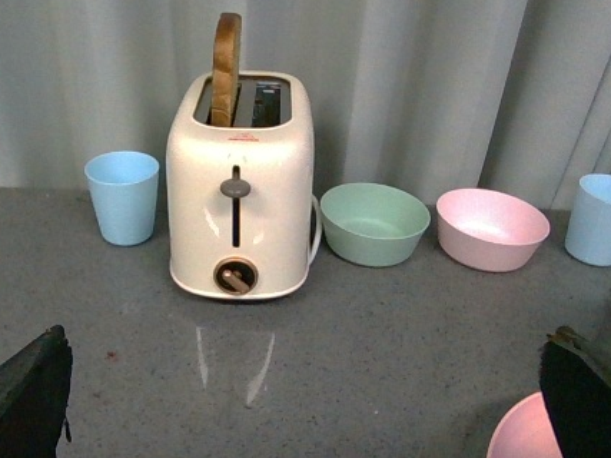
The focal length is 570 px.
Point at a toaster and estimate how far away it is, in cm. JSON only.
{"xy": [239, 176], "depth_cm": 45.8}
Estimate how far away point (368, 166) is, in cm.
70.9
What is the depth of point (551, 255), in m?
0.645
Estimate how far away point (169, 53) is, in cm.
66.7
